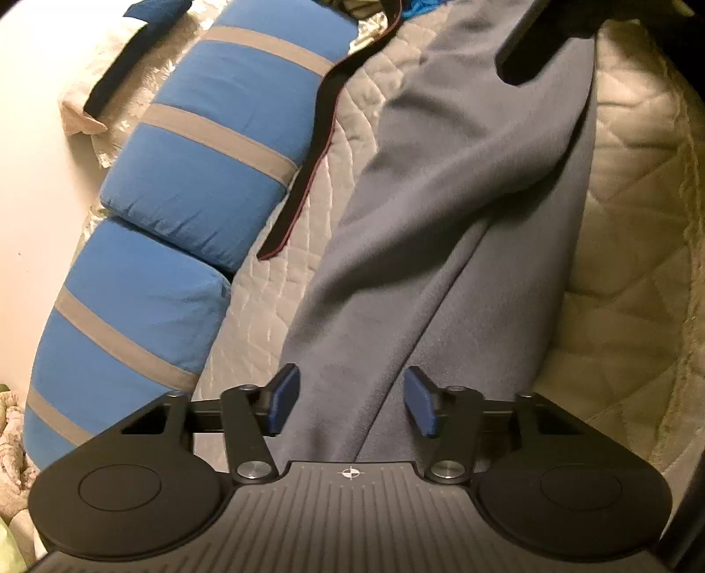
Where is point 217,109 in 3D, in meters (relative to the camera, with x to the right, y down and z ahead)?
(-0.224, -0.317, 0.458)

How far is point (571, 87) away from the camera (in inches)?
5.46

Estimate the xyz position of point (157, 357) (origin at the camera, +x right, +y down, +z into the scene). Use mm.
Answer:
(-313, 97, 463)

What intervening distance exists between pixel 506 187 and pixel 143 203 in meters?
0.530

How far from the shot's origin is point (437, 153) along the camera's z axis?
0.210m

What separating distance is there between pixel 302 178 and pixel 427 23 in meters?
0.348

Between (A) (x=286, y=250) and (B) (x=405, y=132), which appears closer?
(B) (x=405, y=132)

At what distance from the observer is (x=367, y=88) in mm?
417

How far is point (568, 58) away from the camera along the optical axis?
0.150 m

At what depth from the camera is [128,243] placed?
18.49 inches

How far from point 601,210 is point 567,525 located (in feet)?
0.493

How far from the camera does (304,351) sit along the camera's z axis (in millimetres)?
230

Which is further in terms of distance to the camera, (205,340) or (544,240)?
(205,340)

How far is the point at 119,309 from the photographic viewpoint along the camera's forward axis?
444 mm

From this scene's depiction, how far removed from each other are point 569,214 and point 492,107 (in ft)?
0.327

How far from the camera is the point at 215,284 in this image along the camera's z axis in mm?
499
